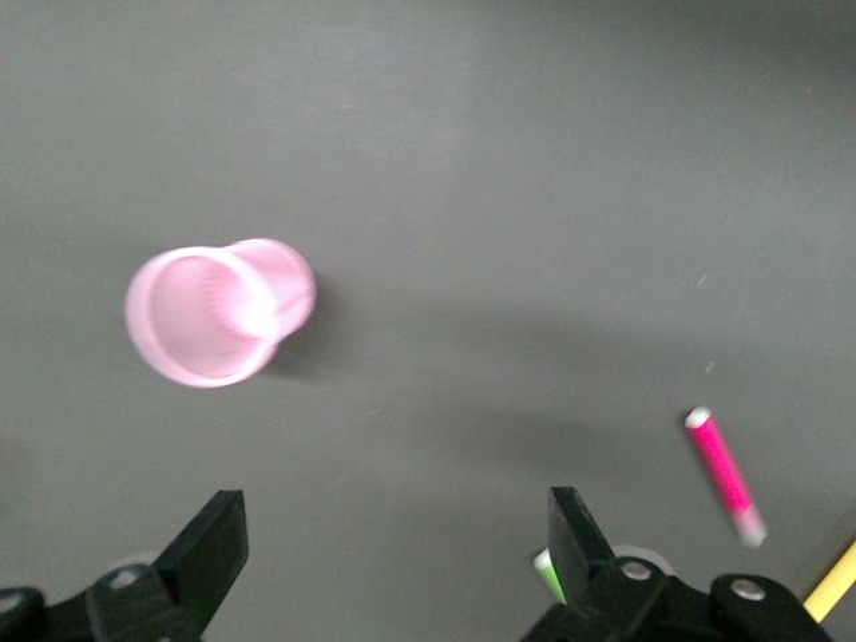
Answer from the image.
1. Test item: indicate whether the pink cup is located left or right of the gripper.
left
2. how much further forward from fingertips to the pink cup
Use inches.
9.7
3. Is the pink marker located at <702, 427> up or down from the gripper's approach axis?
down
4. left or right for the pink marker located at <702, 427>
right
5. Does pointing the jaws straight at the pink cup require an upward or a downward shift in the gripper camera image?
up
